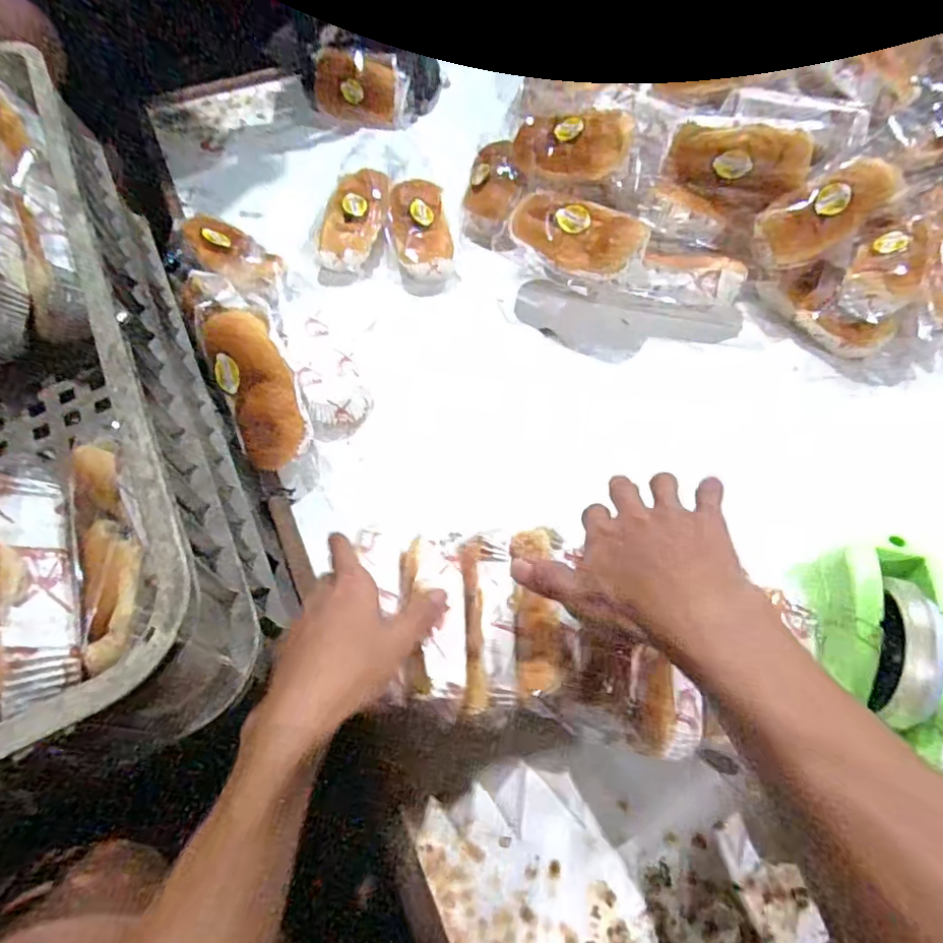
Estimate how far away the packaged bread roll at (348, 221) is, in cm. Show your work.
Endpoints: (372, 169), (334, 272)
True span ≈ 12.7 cm
Apparent span = √((372 − 334)² + (272 − 169)²) = 110 px
Focal length ≈ 580 px
Distance from the camera = focal length × true span ÷ apparent span = 580 × 12.7 ÷ 110 = 67.0 cm
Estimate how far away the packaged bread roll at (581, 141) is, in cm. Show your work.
Endpoints: (513, 145), (631, 145)
True span ≈ 12.8 cm
Apparent span = 631 − 513 = 118 px
Distance from the camera = focal length × true span ÷ apparent span = 580 × 12.8 ÷ 118 = 62.9 cm
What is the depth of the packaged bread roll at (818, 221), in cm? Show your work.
Endpoints: (755, 256), (896, 166)
True span ≈ 16.6 cm
Apparent span = √((896 − 755)² + (256 − 166)²) = 167 px
Distance from the camera = focal length × true span ÷ apparent span = 580 × 16.6 ÷ 167 = 57.7 cm
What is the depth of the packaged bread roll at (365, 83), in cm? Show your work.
Endpoints: (313, 86), (407, 86)
True span ≈ 13.3 cm
Apparent span = 407 − 313 = 94 px
Distance from the camera = focal length × true span ÷ apparent span = 580 × 13.3 ÷ 94 = 82.1 cm
